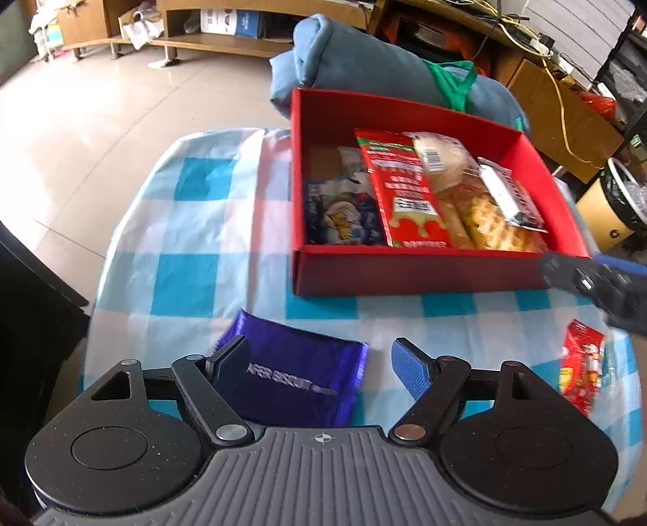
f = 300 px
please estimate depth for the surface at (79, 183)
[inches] about 22.0 in
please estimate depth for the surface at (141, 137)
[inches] about 25.4 in
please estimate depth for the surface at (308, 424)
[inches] about 7.4 in
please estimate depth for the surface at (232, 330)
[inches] about 8.2 in
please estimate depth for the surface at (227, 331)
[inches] about 8.3 in
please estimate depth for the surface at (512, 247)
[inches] about 9.6 in
